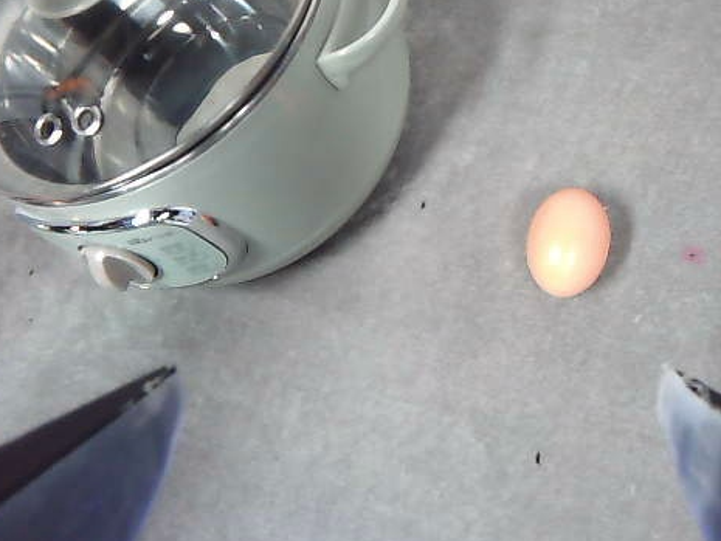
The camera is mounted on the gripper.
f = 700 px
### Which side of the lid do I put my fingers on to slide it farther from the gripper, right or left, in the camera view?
right

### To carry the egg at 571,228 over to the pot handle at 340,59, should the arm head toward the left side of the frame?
yes

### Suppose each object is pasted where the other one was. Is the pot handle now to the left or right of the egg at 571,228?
right

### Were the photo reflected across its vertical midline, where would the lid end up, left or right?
right

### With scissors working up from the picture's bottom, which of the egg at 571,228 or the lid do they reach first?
the egg

